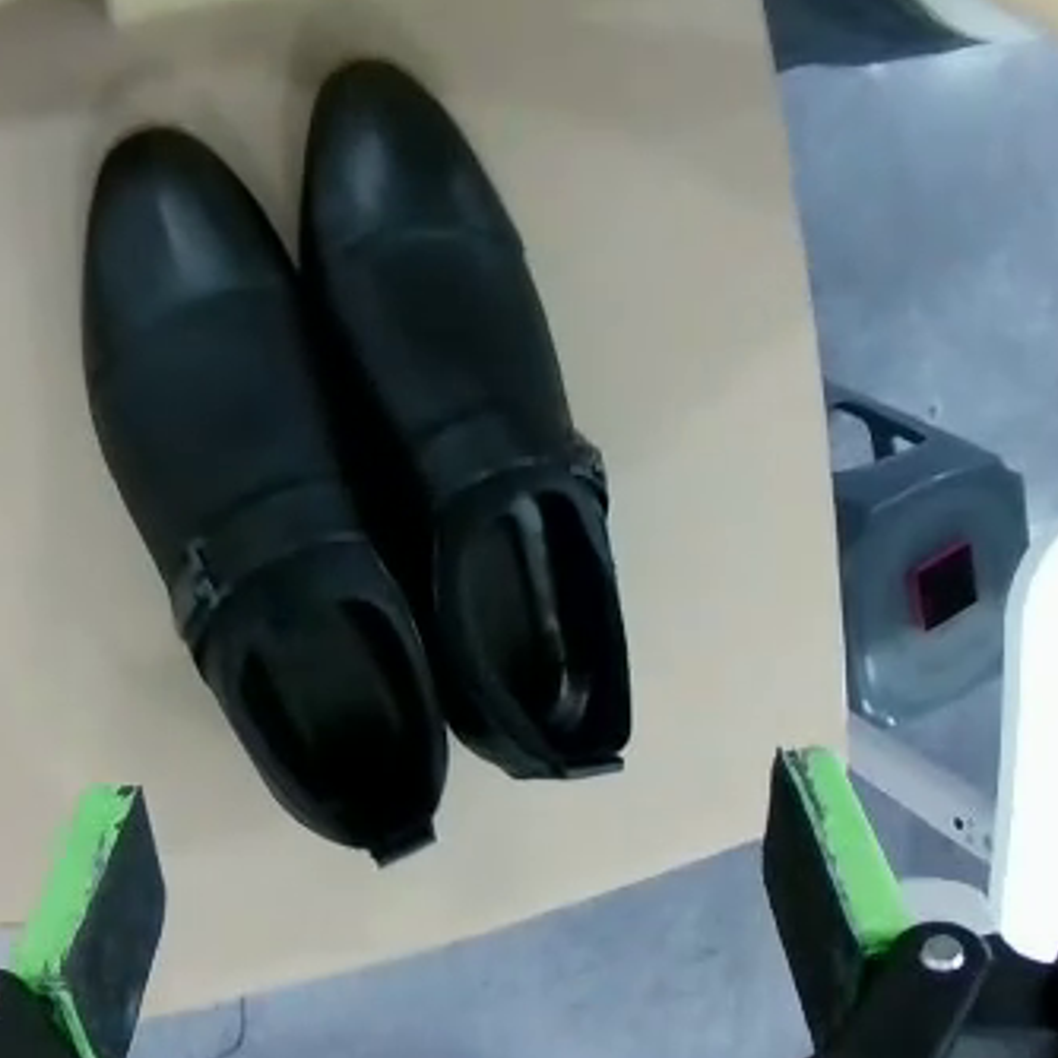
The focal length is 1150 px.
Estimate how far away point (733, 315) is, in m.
0.479
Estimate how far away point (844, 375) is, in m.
1.478
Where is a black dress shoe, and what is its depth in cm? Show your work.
Pixel: (204, 394)
Endpoints: (124, 142), (364, 850)
Size in the image = √((364 - 124)² + (850 - 142)²) = 748 px
True size ≈ 25.9 cm
Depth = focal length × true size / size in the image = 1150 × 25.9 / 748 = 39.8 cm
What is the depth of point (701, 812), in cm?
51.5
